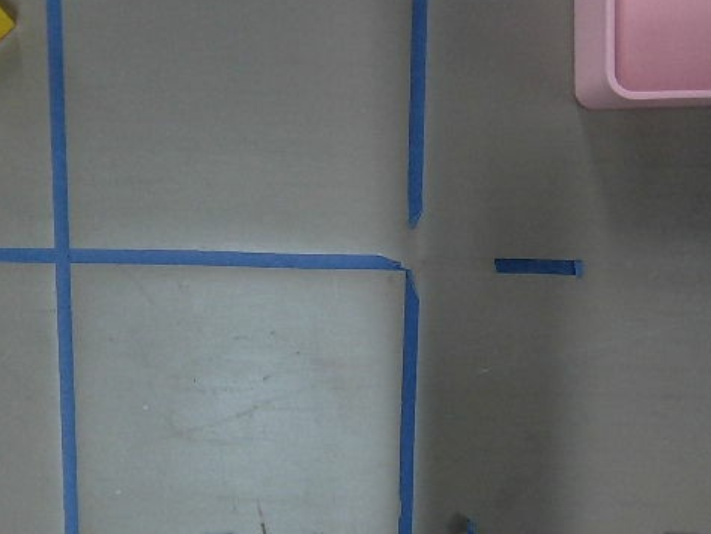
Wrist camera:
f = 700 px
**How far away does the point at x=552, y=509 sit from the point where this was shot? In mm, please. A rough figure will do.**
484 millimetres.

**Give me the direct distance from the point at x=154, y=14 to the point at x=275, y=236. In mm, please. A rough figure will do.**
164 millimetres.

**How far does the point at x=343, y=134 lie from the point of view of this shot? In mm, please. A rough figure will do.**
471 millimetres.

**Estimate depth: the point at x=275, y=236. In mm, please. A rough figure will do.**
480 millimetres.

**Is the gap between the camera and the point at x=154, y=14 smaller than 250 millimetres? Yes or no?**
No.

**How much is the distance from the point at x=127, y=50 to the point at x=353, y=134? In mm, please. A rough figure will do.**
159 millimetres.

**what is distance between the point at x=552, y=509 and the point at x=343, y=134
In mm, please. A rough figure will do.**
301 millimetres.

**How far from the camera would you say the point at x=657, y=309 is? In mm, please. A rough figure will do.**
468 millimetres.

